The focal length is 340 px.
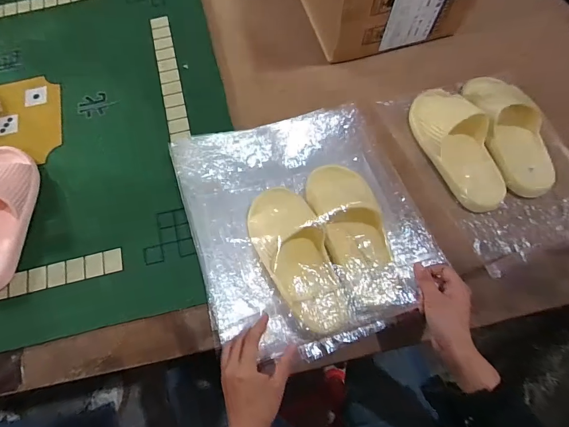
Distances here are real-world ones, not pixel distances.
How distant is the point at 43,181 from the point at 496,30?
1.104 metres

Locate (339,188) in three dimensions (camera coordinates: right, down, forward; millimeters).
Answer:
(87, -38, 546)

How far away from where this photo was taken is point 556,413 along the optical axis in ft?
2.187

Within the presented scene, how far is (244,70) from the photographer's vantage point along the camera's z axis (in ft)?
2.331

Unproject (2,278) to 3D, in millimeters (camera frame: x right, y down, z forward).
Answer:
(-451, 104, 520)

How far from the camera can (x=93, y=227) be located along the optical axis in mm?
551

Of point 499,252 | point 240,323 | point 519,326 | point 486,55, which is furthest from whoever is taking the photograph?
point 486,55

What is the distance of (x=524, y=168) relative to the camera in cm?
59.9

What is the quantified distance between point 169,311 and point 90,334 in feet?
0.408

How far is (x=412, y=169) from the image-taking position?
598mm

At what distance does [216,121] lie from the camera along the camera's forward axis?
641 mm

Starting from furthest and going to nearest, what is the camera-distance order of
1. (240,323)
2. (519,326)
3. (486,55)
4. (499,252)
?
(486,55) > (519,326) > (499,252) > (240,323)

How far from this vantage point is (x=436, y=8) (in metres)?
0.649

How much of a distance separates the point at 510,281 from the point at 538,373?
303mm

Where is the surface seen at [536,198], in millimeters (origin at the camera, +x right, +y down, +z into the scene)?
(430, -24, 595)

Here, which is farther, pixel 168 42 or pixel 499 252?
pixel 168 42

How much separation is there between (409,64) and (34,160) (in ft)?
2.461

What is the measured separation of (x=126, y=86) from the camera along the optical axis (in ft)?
2.223

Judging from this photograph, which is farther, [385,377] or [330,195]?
[385,377]

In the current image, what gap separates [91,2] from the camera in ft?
2.472

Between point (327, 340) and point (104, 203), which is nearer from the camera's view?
point (327, 340)

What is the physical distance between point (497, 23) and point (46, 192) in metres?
1.105

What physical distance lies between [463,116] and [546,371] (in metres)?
0.521
